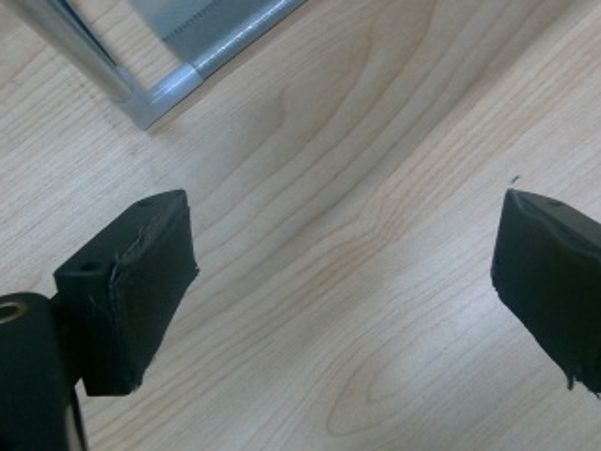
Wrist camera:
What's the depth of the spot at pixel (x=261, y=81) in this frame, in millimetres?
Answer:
187
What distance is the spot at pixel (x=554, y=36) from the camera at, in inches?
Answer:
7.2
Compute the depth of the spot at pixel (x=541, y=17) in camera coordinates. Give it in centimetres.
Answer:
18.5
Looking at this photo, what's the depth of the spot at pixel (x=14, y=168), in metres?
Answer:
0.188
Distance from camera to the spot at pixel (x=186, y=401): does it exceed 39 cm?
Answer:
no
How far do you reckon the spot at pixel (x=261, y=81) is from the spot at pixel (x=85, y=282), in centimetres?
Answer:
14.1
